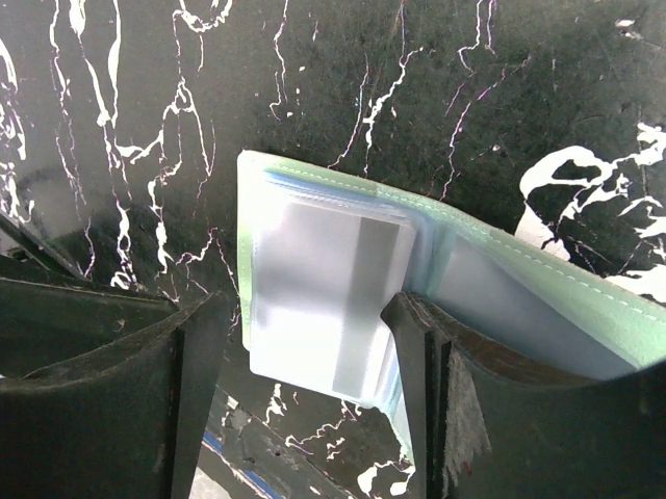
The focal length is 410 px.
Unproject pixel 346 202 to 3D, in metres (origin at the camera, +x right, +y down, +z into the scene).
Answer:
(0.004, -0.017, 0.138)

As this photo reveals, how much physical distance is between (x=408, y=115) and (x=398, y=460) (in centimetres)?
15.9

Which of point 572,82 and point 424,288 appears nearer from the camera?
point 572,82

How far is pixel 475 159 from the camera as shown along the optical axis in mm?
121

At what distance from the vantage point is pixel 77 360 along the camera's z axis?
0.082 m

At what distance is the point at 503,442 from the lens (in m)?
0.067

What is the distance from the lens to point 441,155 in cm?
12.6

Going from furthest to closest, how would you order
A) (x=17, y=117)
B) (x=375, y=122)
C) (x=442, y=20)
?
(x=17, y=117), (x=375, y=122), (x=442, y=20)

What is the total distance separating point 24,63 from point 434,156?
242mm

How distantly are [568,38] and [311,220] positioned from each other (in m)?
0.088

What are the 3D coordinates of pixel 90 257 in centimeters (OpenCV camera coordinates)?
(-17.1, 0.3, 28.5)

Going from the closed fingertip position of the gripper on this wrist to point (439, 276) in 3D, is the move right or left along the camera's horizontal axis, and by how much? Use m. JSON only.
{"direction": "right", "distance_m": 0.043}

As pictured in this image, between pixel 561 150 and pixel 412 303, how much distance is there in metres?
0.060

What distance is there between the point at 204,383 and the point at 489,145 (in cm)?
10.8

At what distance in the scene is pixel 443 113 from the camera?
121 mm

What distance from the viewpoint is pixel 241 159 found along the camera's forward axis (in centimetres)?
17.0

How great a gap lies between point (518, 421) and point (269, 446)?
0.783 feet

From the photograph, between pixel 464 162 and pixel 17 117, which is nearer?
pixel 464 162

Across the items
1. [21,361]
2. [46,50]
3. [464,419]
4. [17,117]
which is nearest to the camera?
[464,419]

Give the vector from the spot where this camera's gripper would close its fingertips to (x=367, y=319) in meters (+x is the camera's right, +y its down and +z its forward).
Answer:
(0.021, 0.008, 0.004)

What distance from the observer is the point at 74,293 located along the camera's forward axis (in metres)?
0.152

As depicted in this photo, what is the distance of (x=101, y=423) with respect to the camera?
0.063 metres

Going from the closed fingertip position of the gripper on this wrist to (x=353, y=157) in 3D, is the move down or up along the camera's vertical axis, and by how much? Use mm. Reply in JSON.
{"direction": "up", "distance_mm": 50}

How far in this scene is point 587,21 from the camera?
95 millimetres

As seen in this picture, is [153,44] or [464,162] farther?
[153,44]

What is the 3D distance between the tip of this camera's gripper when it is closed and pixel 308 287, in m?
0.006

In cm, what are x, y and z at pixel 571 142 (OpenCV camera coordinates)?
(6.3, -2.9, 10.7)
